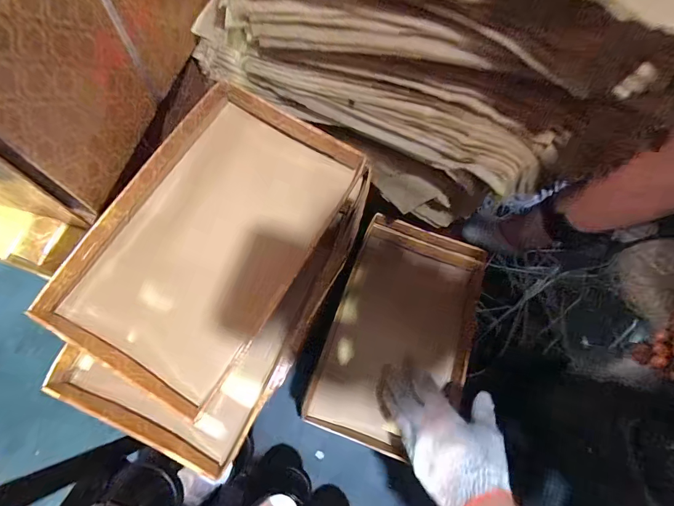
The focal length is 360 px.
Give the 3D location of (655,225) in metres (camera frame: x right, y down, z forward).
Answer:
(0.397, -0.034, 0.464)

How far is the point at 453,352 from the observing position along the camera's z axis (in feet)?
1.966

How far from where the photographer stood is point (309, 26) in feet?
1.193

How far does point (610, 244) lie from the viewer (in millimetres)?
507

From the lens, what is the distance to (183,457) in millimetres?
347

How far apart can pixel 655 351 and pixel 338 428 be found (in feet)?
1.413

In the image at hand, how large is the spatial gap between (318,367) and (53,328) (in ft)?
1.136

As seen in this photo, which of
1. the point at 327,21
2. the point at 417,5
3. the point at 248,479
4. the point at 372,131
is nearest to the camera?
the point at 417,5

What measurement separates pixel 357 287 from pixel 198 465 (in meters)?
0.355

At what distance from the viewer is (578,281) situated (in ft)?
1.789

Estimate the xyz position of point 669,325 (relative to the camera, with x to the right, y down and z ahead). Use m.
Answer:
(0.421, 0.092, 0.471)

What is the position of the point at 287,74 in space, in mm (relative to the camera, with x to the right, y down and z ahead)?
(-60, -211, 430)

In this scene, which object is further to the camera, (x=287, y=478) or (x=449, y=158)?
(x=287, y=478)

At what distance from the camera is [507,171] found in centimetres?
40.9

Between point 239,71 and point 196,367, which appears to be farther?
point 239,71

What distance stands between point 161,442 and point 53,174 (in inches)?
10.82

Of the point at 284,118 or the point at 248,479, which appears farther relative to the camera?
the point at 248,479

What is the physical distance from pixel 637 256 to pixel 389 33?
428 mm

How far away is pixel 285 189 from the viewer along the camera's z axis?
1.483 ft

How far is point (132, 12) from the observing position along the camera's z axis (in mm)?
360

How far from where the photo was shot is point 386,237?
64.0 centimetres

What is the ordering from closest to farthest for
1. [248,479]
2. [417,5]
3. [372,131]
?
[417,5] → [372,131] → [248,479]

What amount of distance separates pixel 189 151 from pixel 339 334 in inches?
13.71
